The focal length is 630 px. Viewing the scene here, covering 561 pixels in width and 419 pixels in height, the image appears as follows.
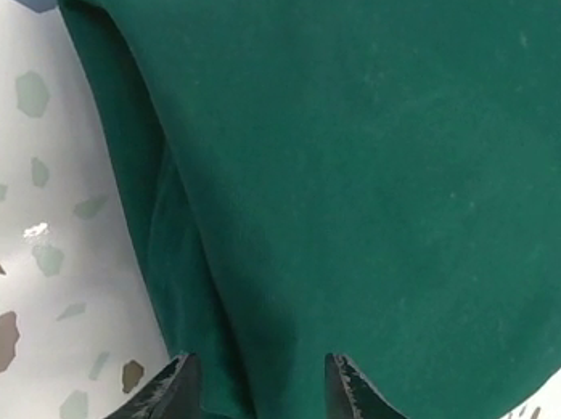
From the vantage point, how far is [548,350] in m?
0.285

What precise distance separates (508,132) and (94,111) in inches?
5.78

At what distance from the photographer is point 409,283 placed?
0.681 feet

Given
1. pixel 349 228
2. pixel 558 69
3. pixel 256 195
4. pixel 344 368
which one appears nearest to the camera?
pixel 344 368

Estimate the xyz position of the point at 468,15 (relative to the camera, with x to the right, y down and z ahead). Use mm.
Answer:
(64, -66, 216)

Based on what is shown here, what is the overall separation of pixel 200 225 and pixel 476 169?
4.50 inches

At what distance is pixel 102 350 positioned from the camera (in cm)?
20.6

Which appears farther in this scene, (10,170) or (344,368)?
(10,170)

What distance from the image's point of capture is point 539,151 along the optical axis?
24.8cm

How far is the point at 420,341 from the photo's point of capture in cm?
21.9

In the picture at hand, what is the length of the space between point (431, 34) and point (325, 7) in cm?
4.4

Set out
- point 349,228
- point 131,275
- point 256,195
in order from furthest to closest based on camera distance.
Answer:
point 131,275
point 349,228
point 256,195

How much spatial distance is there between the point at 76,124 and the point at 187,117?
0.166 feet

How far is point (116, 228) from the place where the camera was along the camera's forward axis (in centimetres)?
19.9

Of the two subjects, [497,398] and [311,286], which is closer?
[311,286]

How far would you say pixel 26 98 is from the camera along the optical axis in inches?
6.80

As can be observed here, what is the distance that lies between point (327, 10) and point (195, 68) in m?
0.049

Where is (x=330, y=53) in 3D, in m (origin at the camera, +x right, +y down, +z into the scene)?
(0.014, -0.043, 0.177)

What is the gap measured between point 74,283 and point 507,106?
16.3 centimetres

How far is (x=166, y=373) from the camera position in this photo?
12.7cm

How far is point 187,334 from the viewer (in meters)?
0.168

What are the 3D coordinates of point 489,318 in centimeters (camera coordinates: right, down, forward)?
(8.4, 4.4, 24.7)

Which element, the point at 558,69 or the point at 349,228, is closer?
the point at 349,228
